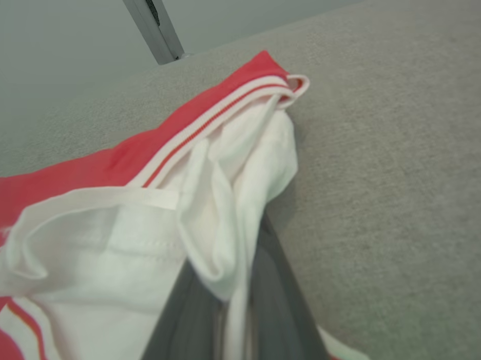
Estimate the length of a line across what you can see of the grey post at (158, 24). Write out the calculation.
Real size ≈ 6.5 cm
Endpoints: (142, 34), (169, 19)
Size in pixels = √((169 - 142)² + (34 - 19)²) = 31 px
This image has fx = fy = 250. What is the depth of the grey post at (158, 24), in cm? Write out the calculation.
Depth = focal length · real size / size in pixels = 250 · 6.5 / 31 = 52.4 cm
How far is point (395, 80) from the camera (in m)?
0.15
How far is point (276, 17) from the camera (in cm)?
50.3
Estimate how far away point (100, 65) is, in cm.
54.3
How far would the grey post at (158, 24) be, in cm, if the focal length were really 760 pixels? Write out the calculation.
Depth = focal length · real size / size in pixels = 760 · 6.5 / 31 = 159.4 cm
